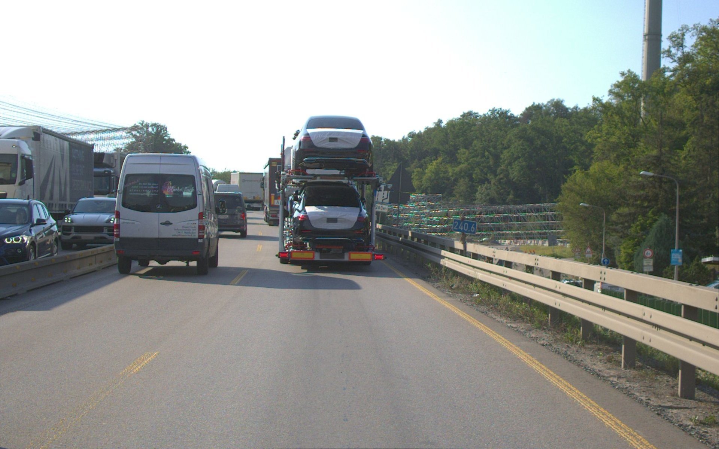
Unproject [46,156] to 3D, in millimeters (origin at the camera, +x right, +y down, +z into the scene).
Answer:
(-10277, -2092, 42486)

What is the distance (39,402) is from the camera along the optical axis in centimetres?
971

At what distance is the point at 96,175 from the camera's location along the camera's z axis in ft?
175

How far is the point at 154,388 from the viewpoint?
10.5 meters

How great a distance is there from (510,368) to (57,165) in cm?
3411

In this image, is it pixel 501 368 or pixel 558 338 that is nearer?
pixel 501 368

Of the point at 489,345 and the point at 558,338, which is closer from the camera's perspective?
the point at 489,345

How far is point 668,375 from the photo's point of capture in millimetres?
12062

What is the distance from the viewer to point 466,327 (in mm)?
16109

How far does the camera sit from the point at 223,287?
76.7ft

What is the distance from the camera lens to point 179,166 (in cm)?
2670

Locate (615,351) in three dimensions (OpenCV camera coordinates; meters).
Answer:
(2.77, 1.41, 13.74)

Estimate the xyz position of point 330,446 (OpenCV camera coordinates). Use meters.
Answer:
(-0.17, 1.42, 8.06)

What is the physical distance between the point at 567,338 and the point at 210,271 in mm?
13739

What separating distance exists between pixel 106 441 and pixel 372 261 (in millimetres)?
22113

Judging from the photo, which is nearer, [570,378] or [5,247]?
[570,378]

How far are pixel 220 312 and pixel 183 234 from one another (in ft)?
29.3

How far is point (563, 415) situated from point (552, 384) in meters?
1.77

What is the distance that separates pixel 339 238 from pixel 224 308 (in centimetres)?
1129

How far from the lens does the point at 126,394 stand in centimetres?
1013

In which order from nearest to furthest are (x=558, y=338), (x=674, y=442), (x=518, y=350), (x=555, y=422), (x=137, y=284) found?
(x=674, y=442) < (x=555, y=422) < (x=518, y=350) < (x=558, y=338) < (x=137, y=284)

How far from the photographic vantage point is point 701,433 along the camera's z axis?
885 cm

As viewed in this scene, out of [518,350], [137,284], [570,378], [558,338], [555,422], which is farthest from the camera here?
[137,284]
